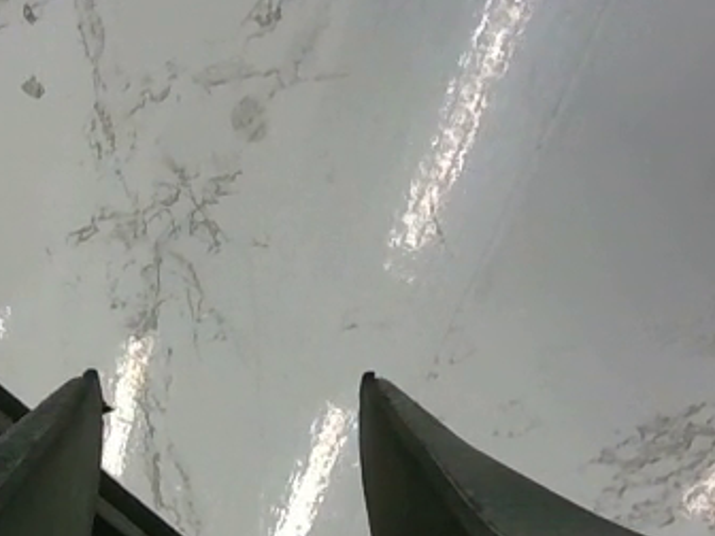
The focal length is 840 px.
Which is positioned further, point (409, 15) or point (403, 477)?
point (409, 15)

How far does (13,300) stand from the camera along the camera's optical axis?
32.4 cm

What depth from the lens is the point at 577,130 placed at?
0.201 m

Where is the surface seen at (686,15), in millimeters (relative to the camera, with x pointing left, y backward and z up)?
(-67, -184, 52)

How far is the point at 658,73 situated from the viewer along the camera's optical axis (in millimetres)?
190

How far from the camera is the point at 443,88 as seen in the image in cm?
21.3

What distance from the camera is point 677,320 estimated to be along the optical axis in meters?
0.204

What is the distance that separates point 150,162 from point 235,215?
3.6 cm

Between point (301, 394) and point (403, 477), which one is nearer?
point (403, 477)

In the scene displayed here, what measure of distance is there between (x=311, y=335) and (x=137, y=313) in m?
0.073

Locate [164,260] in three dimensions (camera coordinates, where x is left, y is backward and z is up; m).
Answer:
(0.065, -0.276, 0.002)

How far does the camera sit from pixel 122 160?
0.272 metres

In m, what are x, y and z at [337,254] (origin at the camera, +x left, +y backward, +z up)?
(0.006, -0.243, 0.004)

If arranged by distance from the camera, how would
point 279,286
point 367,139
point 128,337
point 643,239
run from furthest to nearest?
1. point 128,337
2. point 279,286
3. point 367,139
4. point 643,239

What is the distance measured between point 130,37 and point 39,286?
0.113m

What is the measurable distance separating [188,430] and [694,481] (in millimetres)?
165

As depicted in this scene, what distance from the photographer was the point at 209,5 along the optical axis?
9.35 inches

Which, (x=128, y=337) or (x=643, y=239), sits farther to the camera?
(x=128, y=337)

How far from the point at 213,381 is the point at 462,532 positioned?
20.8 centimetres

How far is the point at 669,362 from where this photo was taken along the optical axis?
0.208 m

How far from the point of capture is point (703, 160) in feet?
0.627

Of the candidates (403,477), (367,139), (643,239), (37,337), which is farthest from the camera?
(37,337)

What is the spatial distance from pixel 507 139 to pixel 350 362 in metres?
0.083
